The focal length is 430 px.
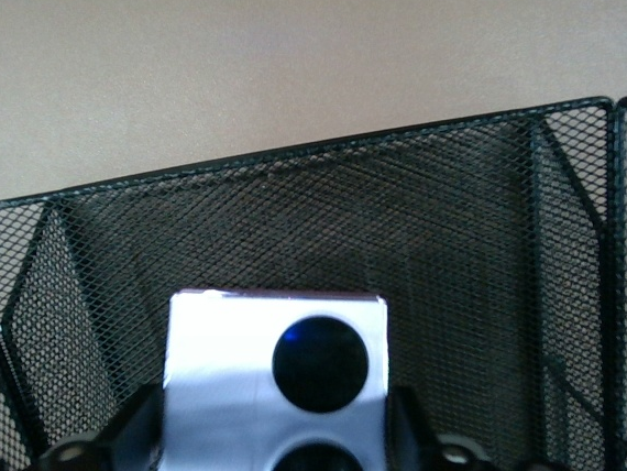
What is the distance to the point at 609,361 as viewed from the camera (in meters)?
0.17

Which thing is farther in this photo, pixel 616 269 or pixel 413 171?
pixel 413 171

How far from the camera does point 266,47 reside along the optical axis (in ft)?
0.68

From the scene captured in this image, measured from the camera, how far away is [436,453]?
0.11 metres

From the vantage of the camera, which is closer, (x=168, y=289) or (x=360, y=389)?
(x=360, y=389)

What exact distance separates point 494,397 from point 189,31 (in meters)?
0.25

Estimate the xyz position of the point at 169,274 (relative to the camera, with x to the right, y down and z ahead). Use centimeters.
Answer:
(-7.6, 2.1, 22.5)

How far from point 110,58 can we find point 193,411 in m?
0.17

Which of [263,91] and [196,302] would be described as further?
[263,91]

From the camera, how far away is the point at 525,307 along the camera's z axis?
22.9 cm

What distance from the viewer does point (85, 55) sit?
0.682ft

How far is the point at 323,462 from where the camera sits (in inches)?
5.22

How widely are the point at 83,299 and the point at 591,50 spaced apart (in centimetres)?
28.2

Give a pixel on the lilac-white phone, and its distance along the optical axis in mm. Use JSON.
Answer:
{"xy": [276, 392], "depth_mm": 140}

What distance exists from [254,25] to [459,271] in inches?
6.30

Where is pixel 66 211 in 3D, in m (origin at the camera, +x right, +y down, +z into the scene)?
(-0.126, -0.012, 0.215)

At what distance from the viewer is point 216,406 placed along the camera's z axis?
5.45 inches

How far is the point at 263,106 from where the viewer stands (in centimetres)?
21.2
